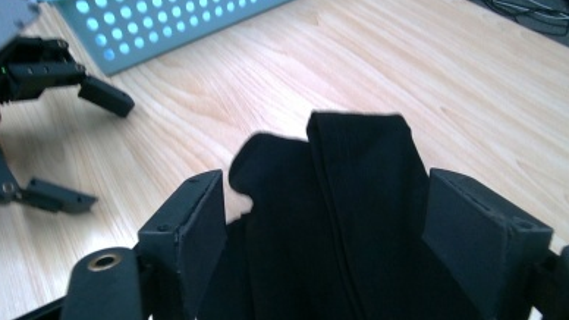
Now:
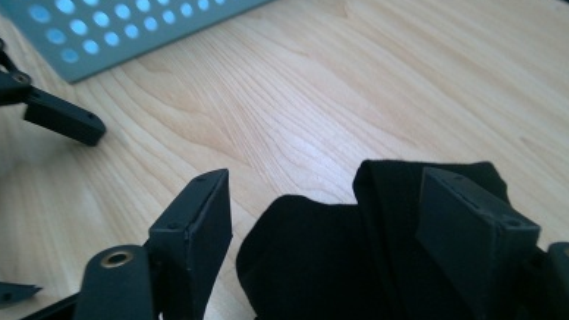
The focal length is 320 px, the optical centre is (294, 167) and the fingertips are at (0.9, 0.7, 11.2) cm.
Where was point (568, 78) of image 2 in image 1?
[483, 66]
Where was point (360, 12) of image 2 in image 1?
[328, 21]
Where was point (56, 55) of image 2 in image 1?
[100, 54]
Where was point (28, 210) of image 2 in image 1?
[84, 159]
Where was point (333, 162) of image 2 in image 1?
[301, 125]
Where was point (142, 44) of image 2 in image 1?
[161, 47]
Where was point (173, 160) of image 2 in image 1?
[185, 126]
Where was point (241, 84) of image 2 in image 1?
[234, 74]
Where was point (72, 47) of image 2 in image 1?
[111, 49]
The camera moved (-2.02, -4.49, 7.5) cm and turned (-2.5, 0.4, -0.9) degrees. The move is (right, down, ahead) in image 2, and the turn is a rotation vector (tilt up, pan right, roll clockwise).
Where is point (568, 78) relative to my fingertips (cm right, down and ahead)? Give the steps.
In image 1: (483, 66)
Lens distortion: small
Without the rotation = (483, 66) rotated by (2.5, -0.4, 0.9) degrees = (484, 54)
Parallax in x = 484 − 568 = -84 px
Pixels from centre = 484 − 294 = 190 px
Depth = (focal length × move right − pixels from centre × move ahead) ÷ parallax = (320 × (-2.02) − 190 × 7.5) ÷ (-84) = (-646.4 − 1425) ÷ (-84) = -2071.4 ÷ (-84) = 24.7 cm
Right of the camera ≈ 21.4 cm
Down from the camera ≈ -6.9 cm
Offset = (right, down, depth) − fingertips = (21.4, -6.9, 24.7) − (0.9, 0.7, 11.2) = (20.5, -7.6, 13.5) cm
Between the fingers? no
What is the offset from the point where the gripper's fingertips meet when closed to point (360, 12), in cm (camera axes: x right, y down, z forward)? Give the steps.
In image 1: (328, 21)
Lens distortion: small
Without the rotation = (328, 21) rotated by (2.5, -0.4, 0.9) degrees = (329, 4)
Parallax in x = 329 − 360 = -31 px
Pixels from centre = 329 − 294 = 35 px
Depth = (focal length × move right − pixels from centre × move ahead) ÷ parallax = (320 × (-2.02) − 35 × 7.5) ÷ (-31) = (-646.4 − 262.5) ÷ (-31) = -908.9 ÷ (-31) = 29.3 cm
Right of the camera = (x − centre x) × depth ÷ focal length = (360 − 294) × 29.3 ÷ 320 = 6.0 cm
Down from the camera = (y − centre y) × depth ÷ focal length = (12 − 167) × 29.3 ÷ 320 = -14.2 cm
Offset = (right, down, depth) − fingertips = (6.0, -14.2, 29.3) − (0.9, 0.7, 11.2) = (5.1, -14.9, 18.1) cm
Between the fingers? no
